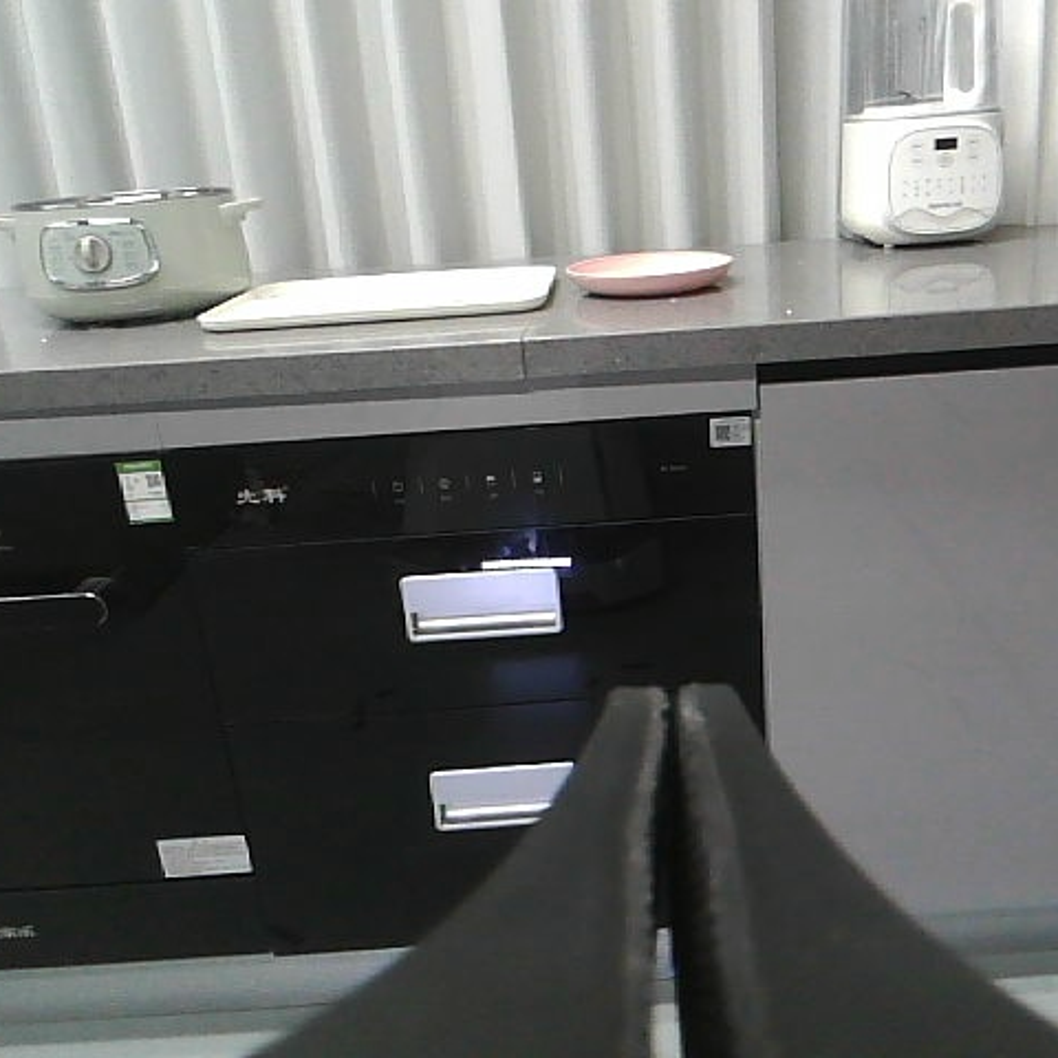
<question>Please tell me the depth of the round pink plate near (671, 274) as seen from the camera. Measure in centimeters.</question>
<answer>about 119.3 cm</answer>
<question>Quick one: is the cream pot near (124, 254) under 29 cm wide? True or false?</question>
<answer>true</answer>
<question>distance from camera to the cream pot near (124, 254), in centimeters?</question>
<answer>about 119.6 cm</answer>
